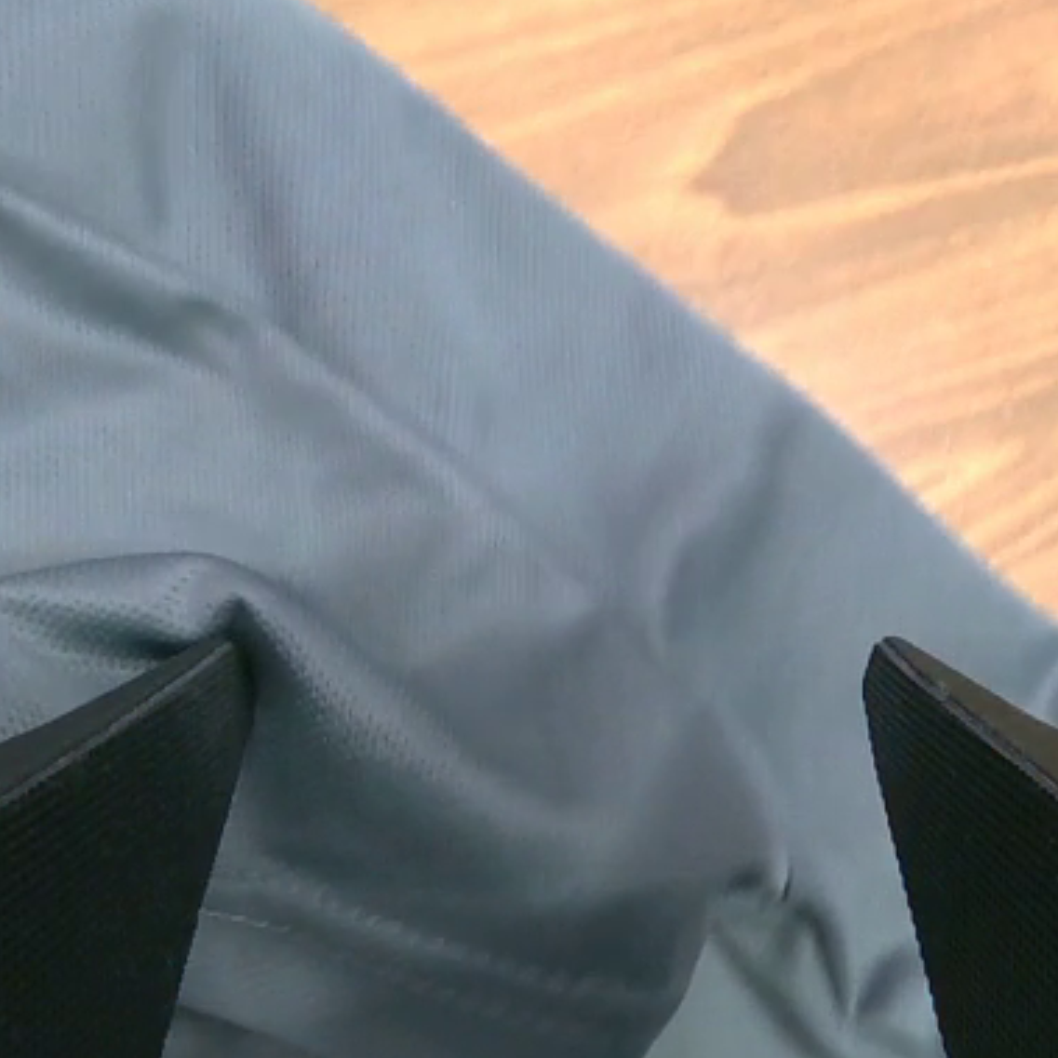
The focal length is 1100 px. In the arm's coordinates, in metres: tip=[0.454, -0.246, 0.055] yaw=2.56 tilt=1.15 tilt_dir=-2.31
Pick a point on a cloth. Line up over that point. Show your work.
Cloth: pixel (132, 330)
Where the gripper would land: (504, 683)
Offset right in the picture ≈ -0.059 m
Offset up in the picture ≈ 0.051 m
Picture right, in the arm's axes = (cos(yaw), sin(yaw)) = (cos(2.56), sin(2.56)) = (-0.836, 0.549)
Picture up, in the arm's axes = (-sin(yaw), cos(yaw)) = (-0.549, -0.836)
Move = offset right * picture right + offset up * picture up = -0.059 * (-0.836, 0.549) + 0.051 * (-0.549, -0.836) = (0.021, -0.075) m
Goal = tip + move = (0.454, -0.246) + (0.021, -0.075) = (0.475, -0.321) m
Distance to move = sqrt(0.021^2 + (-0.075)^2) = 0.078 m
Lined up to begin with (within 0.02 m)? 0.078 >= 0.02, so no
